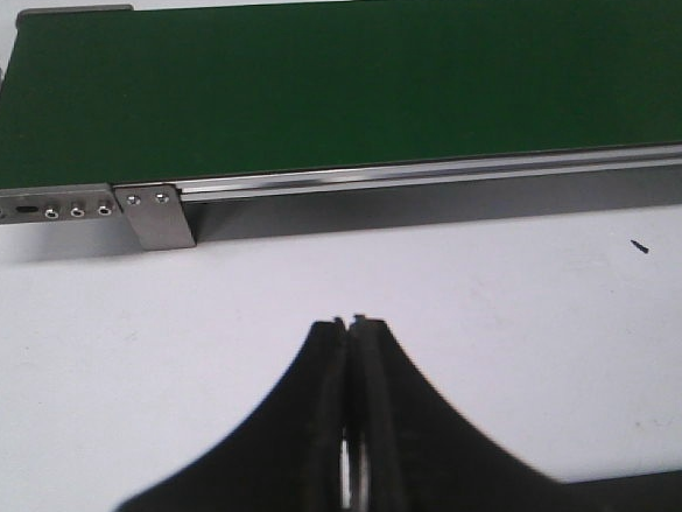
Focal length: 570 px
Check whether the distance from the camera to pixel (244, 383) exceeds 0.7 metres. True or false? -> False
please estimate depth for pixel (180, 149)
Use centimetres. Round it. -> 34 centimetres
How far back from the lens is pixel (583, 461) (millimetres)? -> 323 millimetres
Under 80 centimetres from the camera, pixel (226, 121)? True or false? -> True
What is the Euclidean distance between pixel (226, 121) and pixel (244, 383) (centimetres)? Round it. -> 16 centimetres
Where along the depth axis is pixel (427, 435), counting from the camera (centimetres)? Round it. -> 8 centimetres
